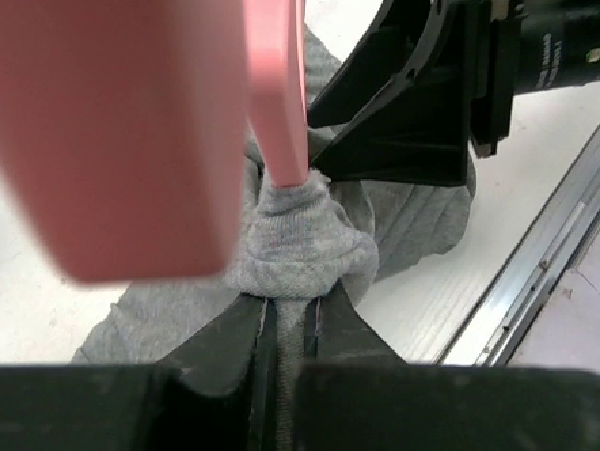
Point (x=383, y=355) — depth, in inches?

Somewhere near 3.3 in.

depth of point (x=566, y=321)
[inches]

Close to 15.8 in.

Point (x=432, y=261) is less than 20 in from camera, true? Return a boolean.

true

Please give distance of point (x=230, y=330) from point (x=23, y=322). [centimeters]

34.0 cm

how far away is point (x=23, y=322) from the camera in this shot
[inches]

It's roughly 14.9 in from the lens.

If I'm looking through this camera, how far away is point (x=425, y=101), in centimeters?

It's roughly 24.7 cm from the lens.

